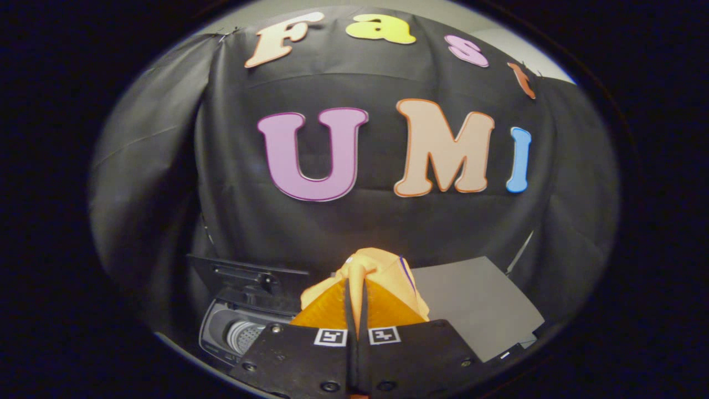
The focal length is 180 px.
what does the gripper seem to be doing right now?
gripping an orange cloth
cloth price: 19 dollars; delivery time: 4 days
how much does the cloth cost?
19 dollars
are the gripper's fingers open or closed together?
closed together
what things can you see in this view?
colourful letters, black fabric, orange cloth, grey panel, gripper
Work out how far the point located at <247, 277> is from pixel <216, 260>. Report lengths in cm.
9.5 centimeters.
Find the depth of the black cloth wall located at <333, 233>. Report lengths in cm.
56.8 centimeters.
